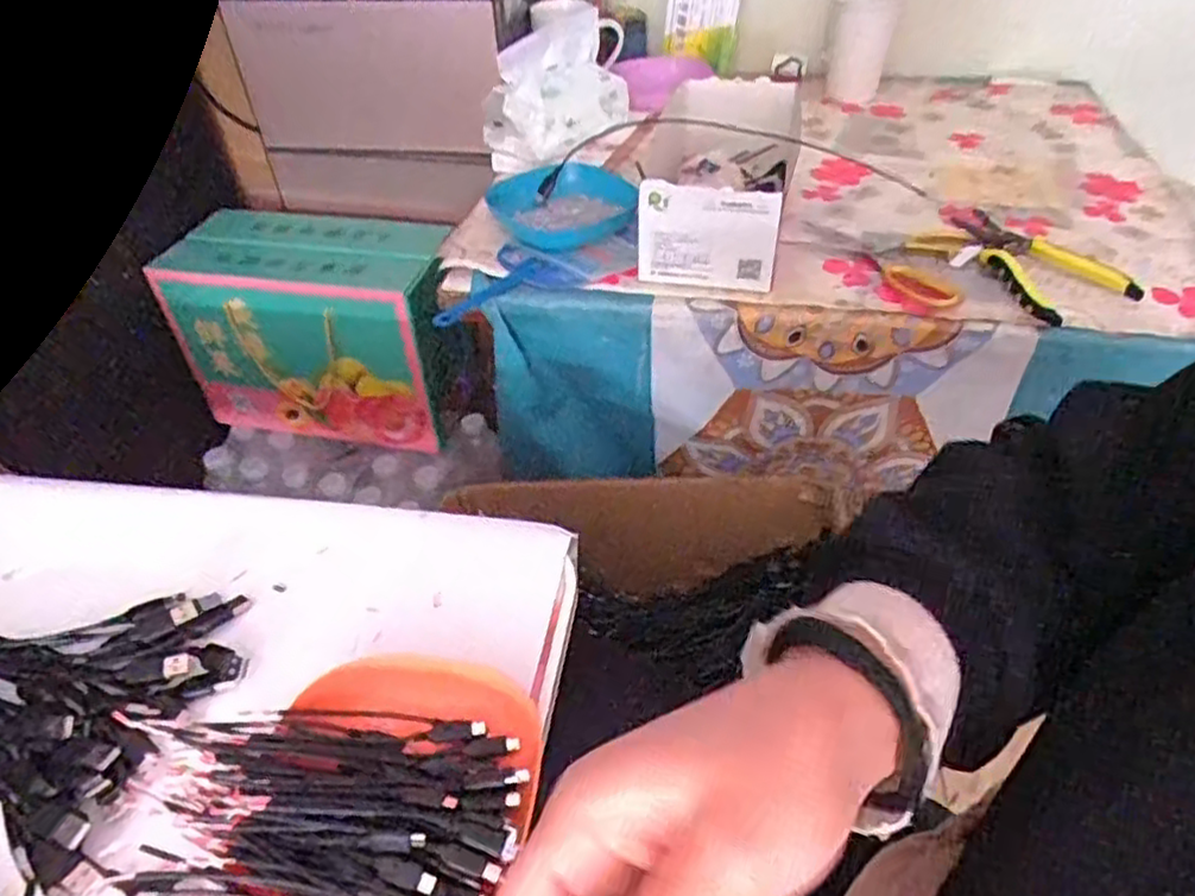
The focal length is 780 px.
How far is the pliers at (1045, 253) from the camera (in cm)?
70.0
